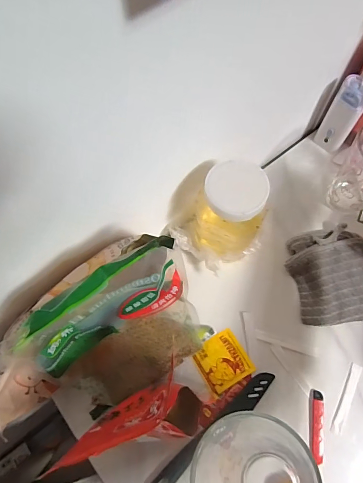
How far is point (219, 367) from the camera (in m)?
0.452
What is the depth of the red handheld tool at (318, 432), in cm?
41.8
